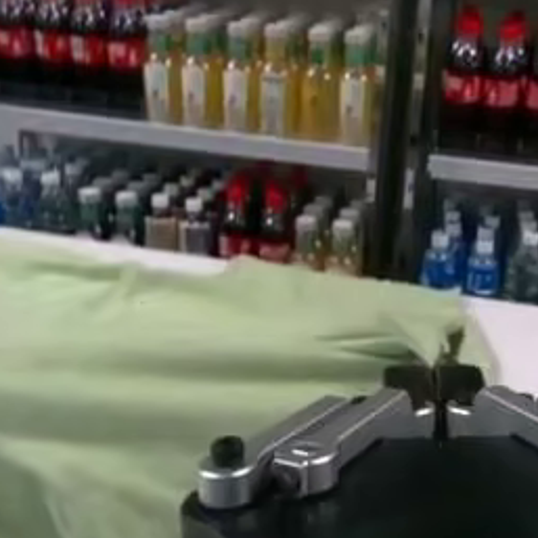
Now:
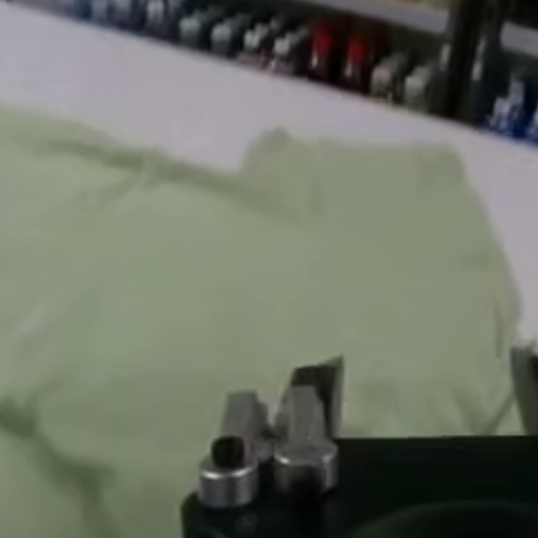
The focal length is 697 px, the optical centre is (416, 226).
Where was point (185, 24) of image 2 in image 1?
[85, 192]
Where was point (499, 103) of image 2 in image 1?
[436, 236]
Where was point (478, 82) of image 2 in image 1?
[410, 214]
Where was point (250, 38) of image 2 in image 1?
[158, 200]
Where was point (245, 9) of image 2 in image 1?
[152, 170]
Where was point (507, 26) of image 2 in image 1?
[433, 154]
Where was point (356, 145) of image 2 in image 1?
[264, 332]
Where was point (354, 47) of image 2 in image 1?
[273, 195]
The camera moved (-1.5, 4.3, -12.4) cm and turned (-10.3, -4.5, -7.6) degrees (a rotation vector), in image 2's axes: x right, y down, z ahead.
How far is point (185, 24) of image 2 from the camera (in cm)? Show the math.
Match in image 1: (85, 192)
Lens distortion: small
Without the rotation = (85, 192) rotated by (10.3, 4.5, 7.6) degrees = (156, 27)
Shift in x = 156 − 185 = -29 px
Pixels from centre = 156 − 416 = -260 px
Depth = (focal length × move right − pixels from centre × move ahead) / shift = (697 × (-1.5) − (-260) × (-12.4)) / (-29) = (-1045.5 − 3224) / (-29) = -4269.5 / (-29) = 147.2 cm
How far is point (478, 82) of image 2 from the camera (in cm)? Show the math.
Match in image 1: (410, 214)
Lens distortion: small
Without the rotation = (410, 214) rotated by (10.3, 4.5, 7.6) degrees = (475, 90)
Shift in y = 90 − 82 = 8 px, too small to triangulate
Depth ≈ 127.6 cm
